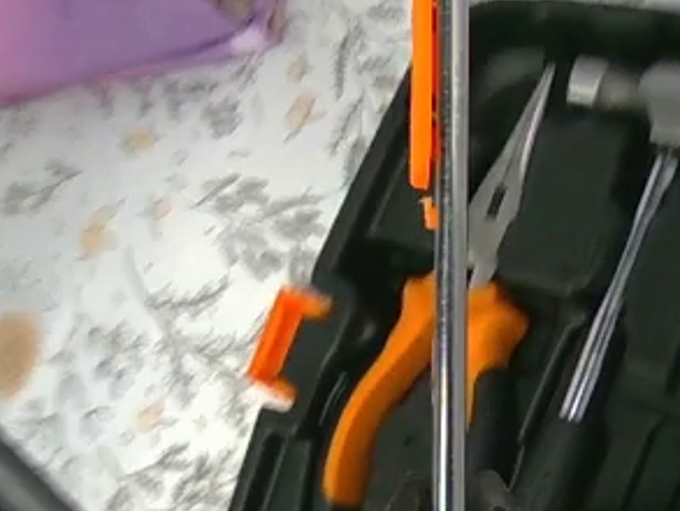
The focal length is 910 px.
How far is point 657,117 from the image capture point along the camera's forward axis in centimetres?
25.4

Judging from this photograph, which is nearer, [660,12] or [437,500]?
[437,500]

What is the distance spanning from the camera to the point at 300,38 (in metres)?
0.382

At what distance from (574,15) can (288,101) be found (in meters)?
0.136

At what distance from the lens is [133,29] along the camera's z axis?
39.3 centimetres

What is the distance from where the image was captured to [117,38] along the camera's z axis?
1.312 ft

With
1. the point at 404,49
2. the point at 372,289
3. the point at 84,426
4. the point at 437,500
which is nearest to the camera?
the point at 437,500

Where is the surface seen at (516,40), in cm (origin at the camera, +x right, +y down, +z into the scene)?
(5.6, -6.7, 29.3)

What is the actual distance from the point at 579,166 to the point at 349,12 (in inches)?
5.63

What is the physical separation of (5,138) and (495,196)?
29.1 cm

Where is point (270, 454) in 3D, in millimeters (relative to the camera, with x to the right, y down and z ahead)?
(-22, 63, 289)

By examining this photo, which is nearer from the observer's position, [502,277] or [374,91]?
[502,277]

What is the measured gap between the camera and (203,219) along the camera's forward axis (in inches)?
15.10

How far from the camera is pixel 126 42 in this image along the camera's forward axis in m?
0.399

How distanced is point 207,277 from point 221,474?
8.0cm

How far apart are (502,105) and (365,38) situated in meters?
0.084

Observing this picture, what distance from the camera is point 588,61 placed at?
0.906ft

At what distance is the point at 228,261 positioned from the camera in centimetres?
36.8

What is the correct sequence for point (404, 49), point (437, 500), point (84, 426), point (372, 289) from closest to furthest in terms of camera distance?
point (437, 500) < point (372, 289) < point (404, 49) < point (84, 426)

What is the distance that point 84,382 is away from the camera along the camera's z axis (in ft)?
1.300

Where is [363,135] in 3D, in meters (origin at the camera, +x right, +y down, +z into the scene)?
(0.010, -0.043, 0.348)

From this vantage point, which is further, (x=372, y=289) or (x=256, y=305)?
(x=256, y=305)

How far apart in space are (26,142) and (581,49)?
0.957 ft
